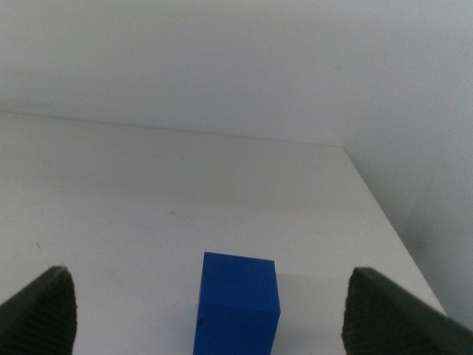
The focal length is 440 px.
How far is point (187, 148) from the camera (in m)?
0.601
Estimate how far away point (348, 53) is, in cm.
59.2
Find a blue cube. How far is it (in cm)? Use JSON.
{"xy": [238, 302], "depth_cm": 26.5}
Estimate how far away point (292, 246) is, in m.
0.411
